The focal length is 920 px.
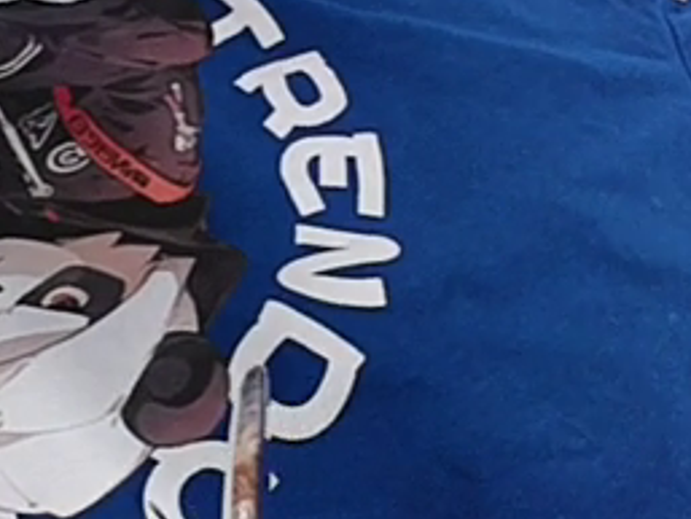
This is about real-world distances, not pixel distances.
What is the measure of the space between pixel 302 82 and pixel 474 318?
90mm

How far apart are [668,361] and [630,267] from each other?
29mm

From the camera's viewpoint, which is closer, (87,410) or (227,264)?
(87,410)

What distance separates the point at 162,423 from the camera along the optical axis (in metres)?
0.195

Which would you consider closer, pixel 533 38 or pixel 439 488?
pixel 439 488

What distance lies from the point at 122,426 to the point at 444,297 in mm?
83

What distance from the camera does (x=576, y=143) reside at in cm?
26.0

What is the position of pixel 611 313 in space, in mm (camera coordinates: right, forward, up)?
(67, 226, -14)

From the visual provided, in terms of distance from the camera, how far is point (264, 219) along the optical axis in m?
0.233

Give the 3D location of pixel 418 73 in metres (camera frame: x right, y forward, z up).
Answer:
(0.022, 0.270, 0.055)

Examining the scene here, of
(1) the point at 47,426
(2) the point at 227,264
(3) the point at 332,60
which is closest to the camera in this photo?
(1) the point at 47,426

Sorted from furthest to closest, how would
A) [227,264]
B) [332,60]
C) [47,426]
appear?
[332,60] > [227,264] > [47,426]

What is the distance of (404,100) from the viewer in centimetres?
26.3

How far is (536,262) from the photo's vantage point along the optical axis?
0.764 feet

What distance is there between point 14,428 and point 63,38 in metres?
0.128

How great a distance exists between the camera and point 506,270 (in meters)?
0.230

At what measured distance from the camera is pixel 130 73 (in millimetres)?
256

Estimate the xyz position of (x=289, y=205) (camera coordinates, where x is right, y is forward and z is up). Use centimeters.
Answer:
(-1.5, 23.6, 1.4)

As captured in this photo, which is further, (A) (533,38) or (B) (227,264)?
(A) (533,38)

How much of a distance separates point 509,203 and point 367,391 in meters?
0.071

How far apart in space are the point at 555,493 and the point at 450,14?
0.160m

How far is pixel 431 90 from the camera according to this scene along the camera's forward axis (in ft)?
0.876

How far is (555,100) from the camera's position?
0.885ft
